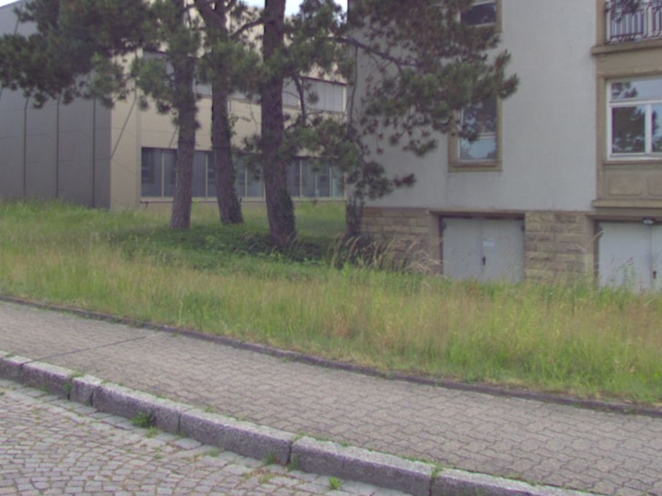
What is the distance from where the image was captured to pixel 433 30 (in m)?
16.7

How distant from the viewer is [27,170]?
1348 inches

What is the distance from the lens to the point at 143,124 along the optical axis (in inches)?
1237

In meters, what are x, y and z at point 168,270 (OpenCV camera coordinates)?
(-2.49, 0.33, 11.82)

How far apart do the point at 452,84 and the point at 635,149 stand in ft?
18.7

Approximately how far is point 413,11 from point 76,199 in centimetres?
2133

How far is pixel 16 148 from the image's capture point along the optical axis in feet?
114

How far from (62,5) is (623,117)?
13.9 meters

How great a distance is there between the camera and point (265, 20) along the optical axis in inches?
630

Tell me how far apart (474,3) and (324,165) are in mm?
4554

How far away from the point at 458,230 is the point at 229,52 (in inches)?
391

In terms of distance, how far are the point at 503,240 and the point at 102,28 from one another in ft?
37.5

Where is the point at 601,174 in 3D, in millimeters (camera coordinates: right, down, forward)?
(6214, -1681, 18387)

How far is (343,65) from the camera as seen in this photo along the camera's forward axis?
14200 mm

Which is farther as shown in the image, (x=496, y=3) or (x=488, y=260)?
(x=496, y=3)

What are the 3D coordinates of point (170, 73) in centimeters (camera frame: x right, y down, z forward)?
(-291, -307, 1376)

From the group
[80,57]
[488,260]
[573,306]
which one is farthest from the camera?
[488,260]

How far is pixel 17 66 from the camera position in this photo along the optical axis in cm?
1755

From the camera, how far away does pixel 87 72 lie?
1567cm

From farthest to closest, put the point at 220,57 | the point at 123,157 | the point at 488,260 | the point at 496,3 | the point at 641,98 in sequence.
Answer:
the point at 123,157 → the point at 496,3 → the point at 488,260 → the point at 641,98 → the point at 220,57

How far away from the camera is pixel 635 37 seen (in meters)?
17.7

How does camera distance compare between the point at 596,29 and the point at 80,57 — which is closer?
the point at 80,57
